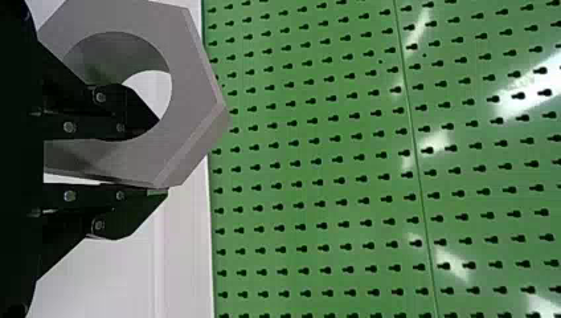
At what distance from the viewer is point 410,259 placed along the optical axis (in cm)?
60.5

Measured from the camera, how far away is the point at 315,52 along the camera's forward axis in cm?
71.0

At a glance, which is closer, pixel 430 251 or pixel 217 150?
pixel 430 251

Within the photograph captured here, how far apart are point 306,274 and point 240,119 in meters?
0.404

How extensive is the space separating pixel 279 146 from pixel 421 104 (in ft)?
1.110

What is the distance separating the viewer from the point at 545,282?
0.551 metres

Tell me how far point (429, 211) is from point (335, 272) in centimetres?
24.3

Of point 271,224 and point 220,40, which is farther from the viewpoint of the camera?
point 220,40

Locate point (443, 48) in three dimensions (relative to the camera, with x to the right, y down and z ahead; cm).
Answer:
(37.2, -26.0, 65.0)

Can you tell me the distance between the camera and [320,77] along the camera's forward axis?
0.699 meters

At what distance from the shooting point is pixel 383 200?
637 mm

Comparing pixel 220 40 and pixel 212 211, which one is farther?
pixel 220 40

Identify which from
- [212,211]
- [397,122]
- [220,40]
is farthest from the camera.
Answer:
[220,40]

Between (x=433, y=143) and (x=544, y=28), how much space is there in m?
0.343

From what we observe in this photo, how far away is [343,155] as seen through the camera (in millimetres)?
663

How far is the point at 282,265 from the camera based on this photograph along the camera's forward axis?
657 mm

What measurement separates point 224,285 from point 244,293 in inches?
2.00

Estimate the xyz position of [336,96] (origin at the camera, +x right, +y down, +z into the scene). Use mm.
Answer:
(131, -157, 685)

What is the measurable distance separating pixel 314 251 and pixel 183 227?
291mm

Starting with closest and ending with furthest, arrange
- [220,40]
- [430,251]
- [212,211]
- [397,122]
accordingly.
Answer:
[430,251], [397,122], [212,211], [220,40]

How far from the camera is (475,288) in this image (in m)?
0.577

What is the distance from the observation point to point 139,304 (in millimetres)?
473

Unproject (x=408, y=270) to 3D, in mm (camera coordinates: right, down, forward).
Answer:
(268, 232, 603)
